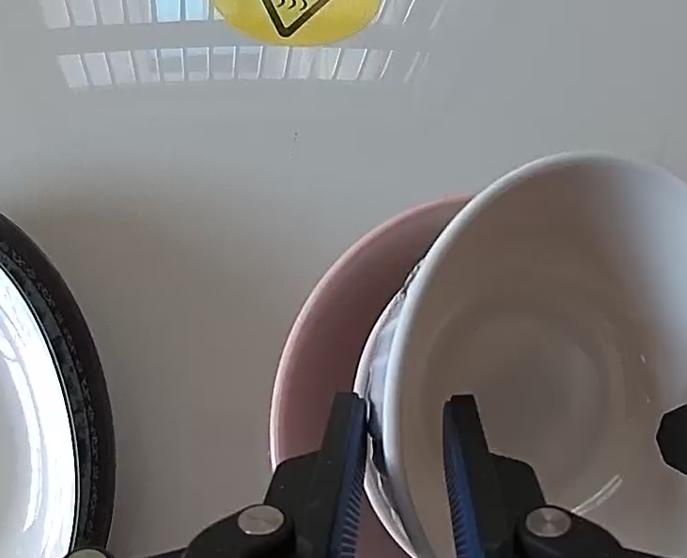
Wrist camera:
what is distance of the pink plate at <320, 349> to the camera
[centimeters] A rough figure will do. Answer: 15 cm.
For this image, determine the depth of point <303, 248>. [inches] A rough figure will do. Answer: 10 in.
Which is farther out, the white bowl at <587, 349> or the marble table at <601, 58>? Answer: The marble table.
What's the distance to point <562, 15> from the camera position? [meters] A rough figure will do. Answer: 0.32 m.
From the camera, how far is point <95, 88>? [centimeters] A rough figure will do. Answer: 25 cm.
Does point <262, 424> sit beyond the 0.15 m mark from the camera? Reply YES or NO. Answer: YES.
